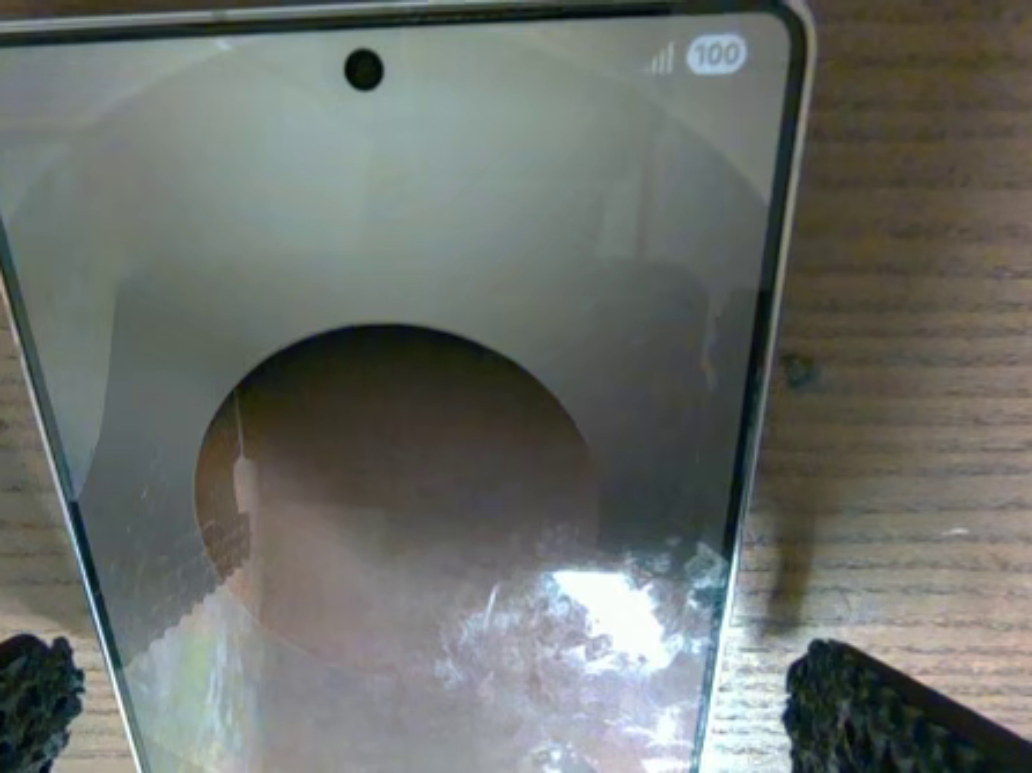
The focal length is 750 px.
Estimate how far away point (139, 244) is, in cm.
7.7
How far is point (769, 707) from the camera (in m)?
0.11
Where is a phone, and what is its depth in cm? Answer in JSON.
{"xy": [389, 230], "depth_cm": 7.6}
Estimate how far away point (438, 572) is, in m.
0.09
